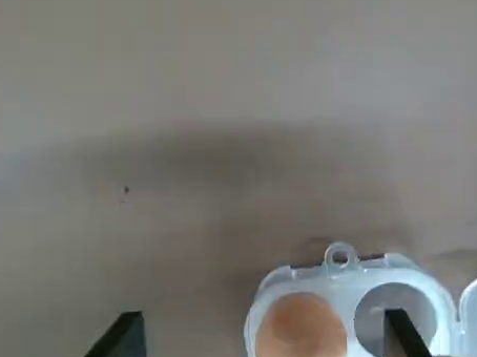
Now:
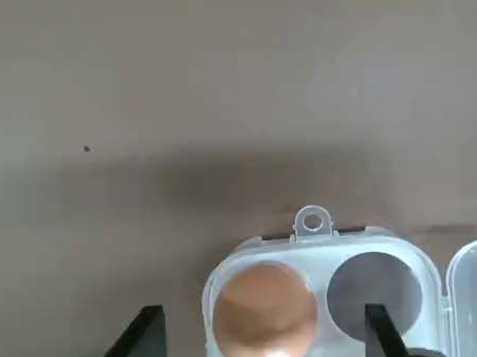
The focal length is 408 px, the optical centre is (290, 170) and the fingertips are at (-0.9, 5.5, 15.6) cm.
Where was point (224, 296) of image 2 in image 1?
[263, 327]
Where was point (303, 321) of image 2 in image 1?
[334, 348]
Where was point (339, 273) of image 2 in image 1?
[364, 302]
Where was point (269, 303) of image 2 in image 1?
[303, 331]
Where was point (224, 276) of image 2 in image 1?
[261, 307]
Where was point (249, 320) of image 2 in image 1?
[286, 347]
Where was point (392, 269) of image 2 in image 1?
[410, 297]
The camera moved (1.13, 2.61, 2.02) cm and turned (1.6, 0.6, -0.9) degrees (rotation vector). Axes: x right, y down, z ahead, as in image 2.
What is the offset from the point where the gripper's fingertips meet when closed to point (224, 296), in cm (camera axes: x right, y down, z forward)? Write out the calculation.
Same point in image 1: (263, 327)
Lens distortion: small
Corrected for the turn = (263, 327) rotated by (-1.6, -0.6, 0.9) degrees = (256, 340)
Disparity in y = 340 - 296 = 44 px
Pixels from centre = 340 - 170 = 170 px
Depth = (focal length * move down - pixels from centre * move ahead) / disparity = (408 * 2.61 - 170 * 2.02) / 44 = (1064.88 - 343.4) / 44 = 721.48 / 44 = 16.4 cm
Right of the camera = (x - centre x) * depth / focal length = (224 - 290) * 16.4 / 408 = -2.7 cm
Down from the camera = (y - centre y) * depth / focal length = (296 - 170) * 16.4 / 408 = 5.1 cm
Offset = (right, down, depth) - fingertips = (-2.7, 5.1, 16.4) - (-0.9, 5.5, 15.6) = (-1.8, -0.4, 0.8) cm
Between the fingers? maybe
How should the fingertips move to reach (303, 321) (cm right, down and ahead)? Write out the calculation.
Same point in image 1: (334, 348)
Lens distortion: small
Corrected for the turn = (334, 348) rotated by (-1.6, -0.6, 0.9) degrees = (327, 362)
Disparity in y = 362 - 321 = 41 px
Pixels from centre = 362 - 170 = 192 px
Depth = (focal length * move down - pixels from centre * move ahead) / disparity = (408 * 2.61 - 192 * 2.02) / 41 = (1064.88 - 387.84) / 41 = 677.04 / 41 = 16.5 cm
Right of the camera = (x - centre x) * depth / focal length = (303 - 290) * 16.5 / 408 = 0.5 cm
Down from the camera = (y - centre y) * depth / focal length = (321 - 170) * 16.5 / 408 = 6.1 cm
Offset = (right, down, depth) - fingertips = (0.5, 6.1, 16.5) - (-0.9, 5.5, 15.6) = (1.4, 0.6, 0.9) cm
Between the fingers? maybe
